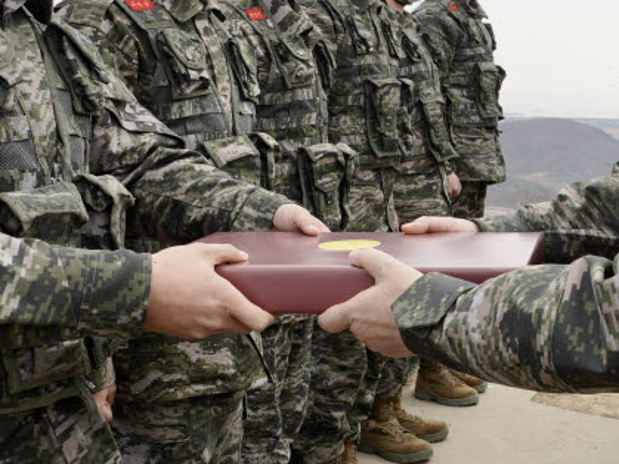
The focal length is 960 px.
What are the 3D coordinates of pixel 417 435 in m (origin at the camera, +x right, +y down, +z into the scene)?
(0.62, 1.14, 5.62)

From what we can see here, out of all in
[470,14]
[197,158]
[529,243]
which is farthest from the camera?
[470,14]

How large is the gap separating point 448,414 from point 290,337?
2335 mm

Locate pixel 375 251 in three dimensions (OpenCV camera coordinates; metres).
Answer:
(0.13, 0.04, 1.90)

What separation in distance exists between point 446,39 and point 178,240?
530 cm

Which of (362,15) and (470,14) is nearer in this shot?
(362,15)

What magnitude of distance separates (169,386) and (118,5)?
1.29 metres

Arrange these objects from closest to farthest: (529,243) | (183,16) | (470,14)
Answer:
1. (529,243)
2. (183,16)
3. (470,14)

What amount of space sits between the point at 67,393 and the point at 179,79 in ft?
5.08

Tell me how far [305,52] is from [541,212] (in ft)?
7.10

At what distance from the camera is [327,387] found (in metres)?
4.54

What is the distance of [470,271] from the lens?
187 cm

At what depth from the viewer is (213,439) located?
3118 millimetres

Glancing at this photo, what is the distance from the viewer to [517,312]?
1.64 m

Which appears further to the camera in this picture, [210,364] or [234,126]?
[234,126]

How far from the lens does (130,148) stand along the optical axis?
8.29 ft

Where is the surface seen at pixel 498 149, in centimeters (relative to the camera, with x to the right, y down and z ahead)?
(158, -69, 796)

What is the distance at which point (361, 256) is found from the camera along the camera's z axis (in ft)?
6.24

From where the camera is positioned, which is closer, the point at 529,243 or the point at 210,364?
the point at 529,243

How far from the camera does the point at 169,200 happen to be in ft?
8.50

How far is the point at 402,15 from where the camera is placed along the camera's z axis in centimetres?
670

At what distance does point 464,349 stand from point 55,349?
0.80 m

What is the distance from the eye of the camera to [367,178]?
5.66 meters
